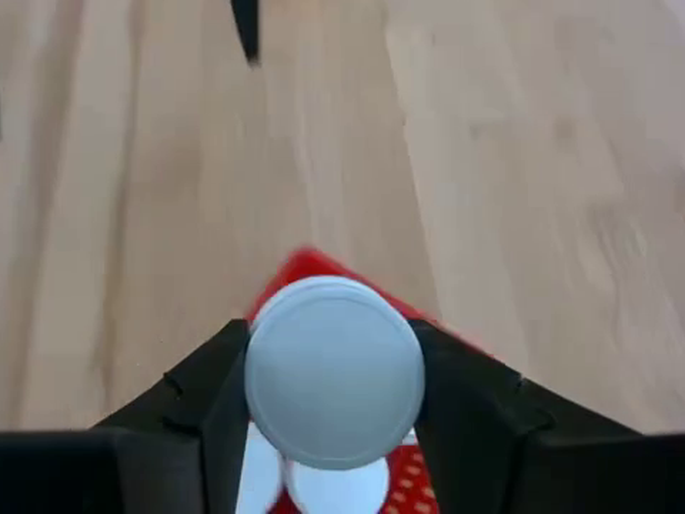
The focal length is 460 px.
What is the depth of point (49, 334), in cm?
26.3
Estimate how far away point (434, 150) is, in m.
0.316
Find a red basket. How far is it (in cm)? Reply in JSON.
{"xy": [408, 477], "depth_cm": 17.3}
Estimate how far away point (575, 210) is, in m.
0.298
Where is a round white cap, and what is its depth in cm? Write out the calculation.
Location: (336, 356)
Endpoints: (334, 277), (334, 469)
Span in pixels = 469 - 277 = 192 px
Real span ~ 3.8 cm
Depth = focal length * real span / span in pixels = 460 * 3.8 / 192 = 9.1 cm
